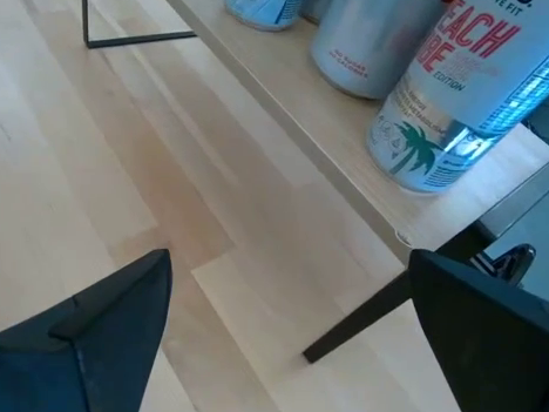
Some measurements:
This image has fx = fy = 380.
[INFO] estimated 3D distance, the spot at 43,130 to the spot at 365,82 (inches): 11.0
[INFO] further back: the spot at 43,130 or the spot at 214,61: spot at 214,61
[INFO] lens-to-spot at 332,213 distance (inches): 15.2
[INFO] the spot at 378,195 / the spot at 250,283 distance (inches): 5.8
[INFO] the spot at 411,309 camera distance (inches): 13.5
[INFO] the spot at 378,195 range from camera (inches): 7.8
[INFO] the spot at 250,283 depth estimate (inches): 12.1
[INFO] the spot at 365,82 depth estimate (inches): 9.3
